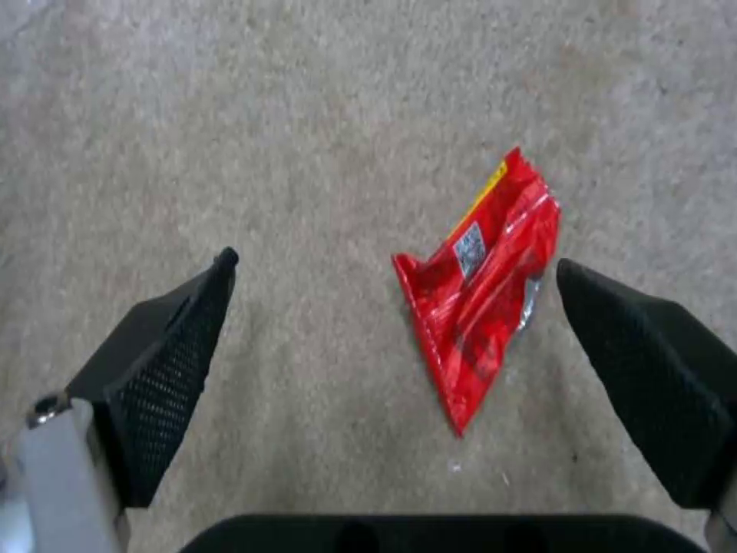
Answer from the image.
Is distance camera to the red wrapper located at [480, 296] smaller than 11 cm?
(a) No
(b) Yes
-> (a)
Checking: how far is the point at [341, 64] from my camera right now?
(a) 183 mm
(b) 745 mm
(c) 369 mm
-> (a)
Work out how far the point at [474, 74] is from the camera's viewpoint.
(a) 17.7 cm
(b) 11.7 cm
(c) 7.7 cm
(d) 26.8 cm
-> (a)
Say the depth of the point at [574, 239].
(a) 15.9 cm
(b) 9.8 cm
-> (a)
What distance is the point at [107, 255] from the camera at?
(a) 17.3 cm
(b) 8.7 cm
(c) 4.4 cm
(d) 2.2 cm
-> (a)
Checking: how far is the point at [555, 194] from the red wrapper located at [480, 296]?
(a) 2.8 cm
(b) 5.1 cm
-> (b)
